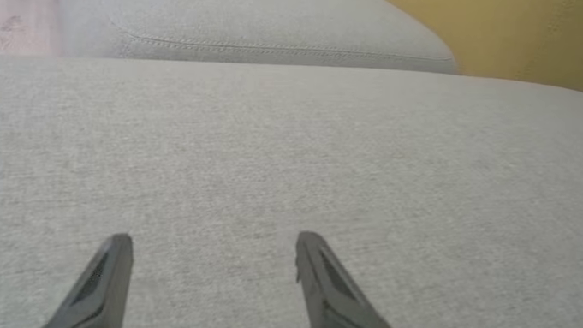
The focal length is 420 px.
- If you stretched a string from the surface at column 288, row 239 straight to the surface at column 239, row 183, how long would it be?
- 1.5 inches
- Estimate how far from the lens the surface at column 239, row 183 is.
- 7.5 inches
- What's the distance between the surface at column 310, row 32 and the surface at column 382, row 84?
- 9.1 inches
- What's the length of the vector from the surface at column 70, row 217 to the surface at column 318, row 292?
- 4.2 inches
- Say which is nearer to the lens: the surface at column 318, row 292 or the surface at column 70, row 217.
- the surface at column 318, row 292
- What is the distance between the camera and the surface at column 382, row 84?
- 14.6 inches
